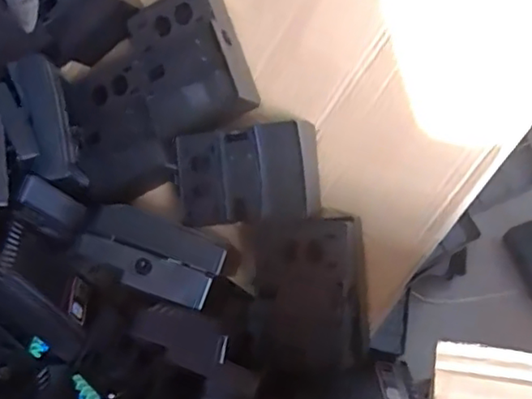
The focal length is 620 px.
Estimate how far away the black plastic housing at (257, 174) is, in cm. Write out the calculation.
Edge pixels: (176, 175), (319, 174)
Physical span ≈ 13.4 cm
Span in pixels = sqrt((319 - 176)^2 + (175 - 174)^2) = 143 px
Depth = focal length * physical span / span in pixels = 620 * 13.4 / 143 = 58.1 cm
